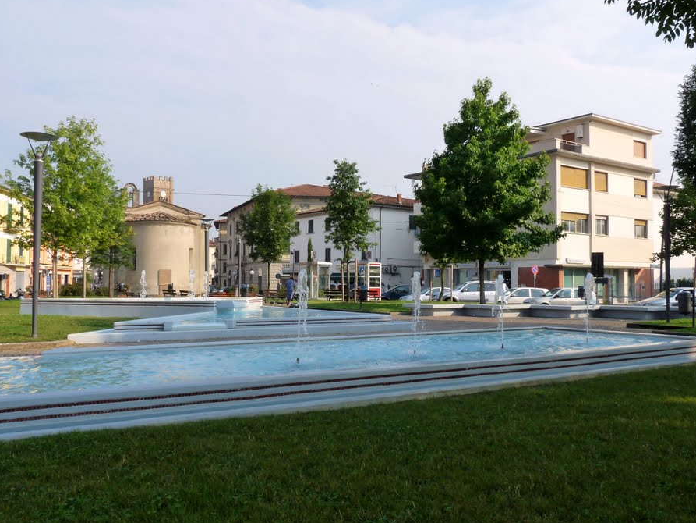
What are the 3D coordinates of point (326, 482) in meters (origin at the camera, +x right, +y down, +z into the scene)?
(-0.15, 1.53, 4.28)

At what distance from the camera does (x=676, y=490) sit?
163 inches

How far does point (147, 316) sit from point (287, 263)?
4125cm

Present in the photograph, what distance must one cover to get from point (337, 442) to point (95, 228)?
28765mm

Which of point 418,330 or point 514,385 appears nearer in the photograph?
point 514,385

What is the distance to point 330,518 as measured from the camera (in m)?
3.65

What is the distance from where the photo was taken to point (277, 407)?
22.9 ft

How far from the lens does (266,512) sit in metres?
3.72

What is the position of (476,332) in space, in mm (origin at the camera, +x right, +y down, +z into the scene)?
(3620, 1987, 17454)

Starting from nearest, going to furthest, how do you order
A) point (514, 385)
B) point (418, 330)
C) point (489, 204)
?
1. point (514, 385)
2. point (418, 330)
3. point (489, 204)

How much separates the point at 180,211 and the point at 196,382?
1959 inches

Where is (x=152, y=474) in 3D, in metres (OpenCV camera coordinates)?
(-1.41, 1.53, 4.43)

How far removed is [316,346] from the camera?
1411 cm

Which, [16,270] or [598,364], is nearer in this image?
[598,364]

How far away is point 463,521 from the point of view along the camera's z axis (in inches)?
143

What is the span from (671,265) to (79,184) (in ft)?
173

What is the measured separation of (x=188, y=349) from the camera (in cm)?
1277

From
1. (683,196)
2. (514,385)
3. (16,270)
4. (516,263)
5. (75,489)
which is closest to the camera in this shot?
(75,489)

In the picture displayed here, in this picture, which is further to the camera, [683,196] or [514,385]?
[683,196]

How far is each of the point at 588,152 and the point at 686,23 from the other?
40941 mm

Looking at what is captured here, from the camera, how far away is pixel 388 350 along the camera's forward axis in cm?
1374

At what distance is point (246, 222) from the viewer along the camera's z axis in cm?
5171

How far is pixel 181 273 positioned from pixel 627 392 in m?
40.5
